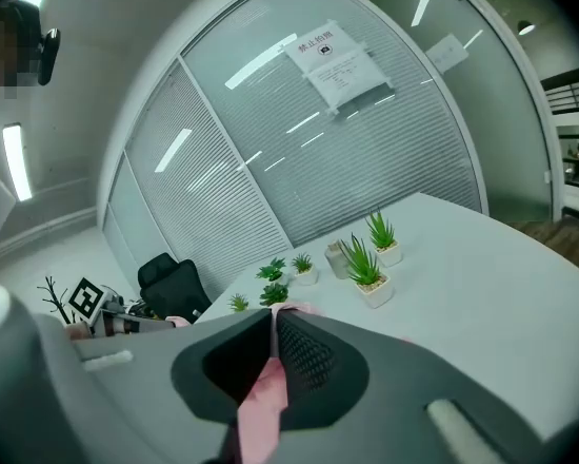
Which is closer to where the photo was taken from, the surface at (302, 94) or the surface at (230, 120)?

The surface at (302, 94)

Tell me: the surface at (134, 278) or the surface at (293, 325), which is nearer the camera?

The surface at (293, 325)

Say the depth of the surface at (287, 339).

8.8 cm

For the log: distance between the surface at (134, 278) and the surface at (230, 120)?

292.7 cm

i need the depth for the surface at (277, 85)

65.0 cm

